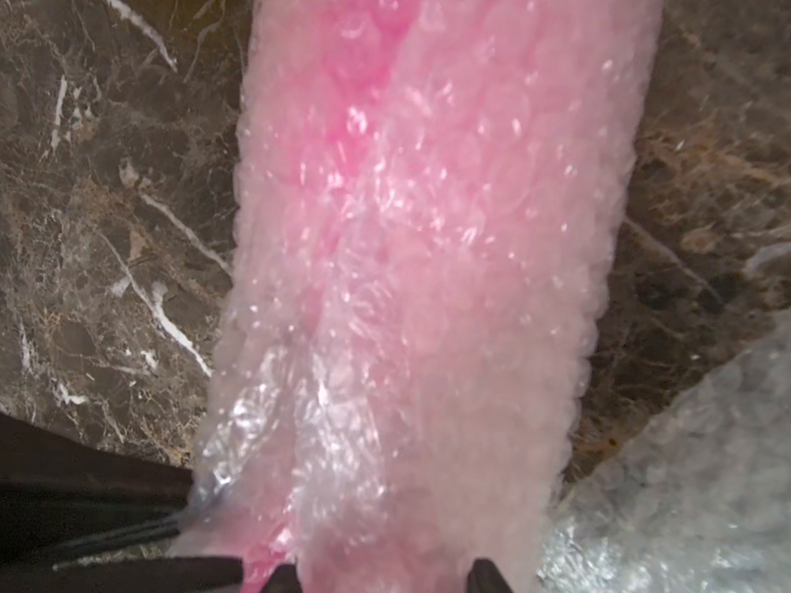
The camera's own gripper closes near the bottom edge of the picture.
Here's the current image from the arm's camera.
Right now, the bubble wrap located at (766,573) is 10.8 centimeters from the gripper tips.
